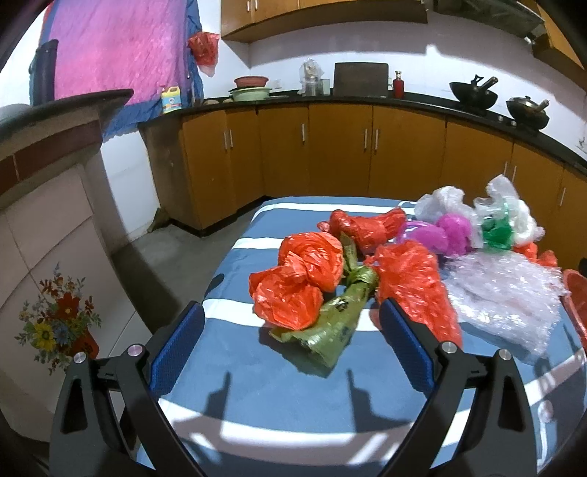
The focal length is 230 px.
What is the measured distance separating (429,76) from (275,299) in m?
1.73

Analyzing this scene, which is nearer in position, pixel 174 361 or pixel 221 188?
pixel 174 361

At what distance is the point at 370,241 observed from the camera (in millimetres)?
280

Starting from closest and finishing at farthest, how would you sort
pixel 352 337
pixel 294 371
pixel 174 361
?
pixel 174 361, pixel 294 371, pixel 352 337

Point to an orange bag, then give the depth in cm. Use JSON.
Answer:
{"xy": [297, 282], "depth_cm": 18.8}

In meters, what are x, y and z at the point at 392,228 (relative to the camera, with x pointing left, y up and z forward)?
(-0.135, 0.014, 0.287)

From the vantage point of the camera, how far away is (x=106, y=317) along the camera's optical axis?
384 millimetres

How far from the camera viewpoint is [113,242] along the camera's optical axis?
1247mm

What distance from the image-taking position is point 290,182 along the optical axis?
1458 mm

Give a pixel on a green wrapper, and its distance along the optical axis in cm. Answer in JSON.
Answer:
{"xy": [338, 319], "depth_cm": 16.1}

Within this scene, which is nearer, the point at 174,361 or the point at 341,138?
the point at 174,361

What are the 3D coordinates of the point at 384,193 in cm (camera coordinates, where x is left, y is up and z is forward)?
(-49.8, 24.4, 114.6)

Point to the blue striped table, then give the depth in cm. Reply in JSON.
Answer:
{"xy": [293, 403], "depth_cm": 14.5}

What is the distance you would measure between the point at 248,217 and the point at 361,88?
4.103ft

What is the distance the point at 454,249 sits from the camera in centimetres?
23.9

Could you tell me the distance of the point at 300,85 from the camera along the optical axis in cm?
160.9

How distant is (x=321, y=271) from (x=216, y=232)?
51.78 inches

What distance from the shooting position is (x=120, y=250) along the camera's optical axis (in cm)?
127.6

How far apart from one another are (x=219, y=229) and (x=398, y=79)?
1.61 meters

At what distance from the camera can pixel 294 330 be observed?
16.5 cm

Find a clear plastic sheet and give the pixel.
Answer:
[506,304]
